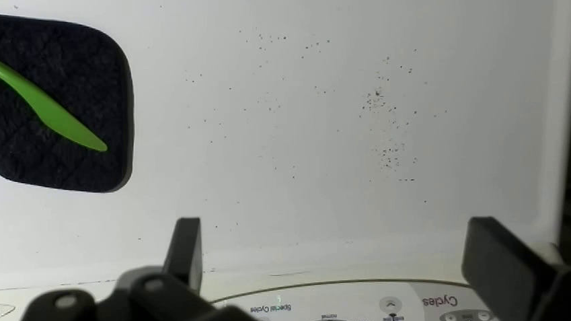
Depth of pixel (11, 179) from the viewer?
Roughly 501 mm
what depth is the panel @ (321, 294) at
Roughly 499 mm
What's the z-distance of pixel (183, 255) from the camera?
Roughly 128 mm
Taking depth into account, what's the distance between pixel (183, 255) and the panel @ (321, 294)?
Roughly 392 mm
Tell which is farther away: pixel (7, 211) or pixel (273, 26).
Pixel (7, 211)
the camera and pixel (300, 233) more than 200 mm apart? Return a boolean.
True
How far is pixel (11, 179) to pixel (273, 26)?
Roughly 317 mm
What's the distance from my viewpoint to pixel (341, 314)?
Roughly 480 mm
